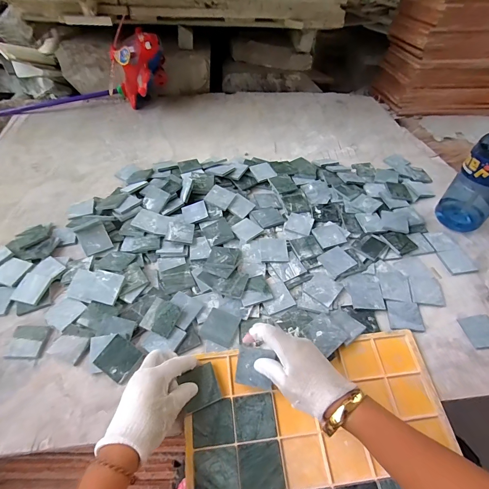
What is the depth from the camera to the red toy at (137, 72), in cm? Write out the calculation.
Edges: (137, 27), (137, 108)
True span parallel to the image plane ~ 22.1 cm
Apparent span = 108 - 27 = 81 px
Focal length ~ 300 px
Depth = focal length * true span / apparent span = 300 * 22.1 / 81 = 81.9 cm
